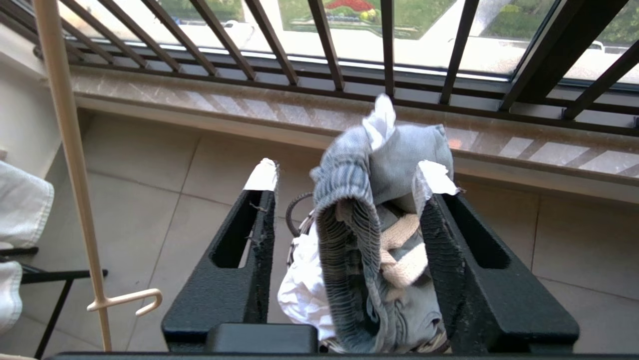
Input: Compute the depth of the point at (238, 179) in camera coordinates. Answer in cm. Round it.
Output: Roughly 118 centimeters
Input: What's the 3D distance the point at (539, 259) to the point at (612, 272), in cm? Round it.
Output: Roughly 17 centimeters
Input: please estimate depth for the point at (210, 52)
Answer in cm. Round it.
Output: Roughly 105 centimeters
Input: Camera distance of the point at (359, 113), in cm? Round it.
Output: Roughly 93 centimeters
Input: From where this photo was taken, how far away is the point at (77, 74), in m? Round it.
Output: Roughly 1.22 meters
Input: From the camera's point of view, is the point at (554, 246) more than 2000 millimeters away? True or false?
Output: False
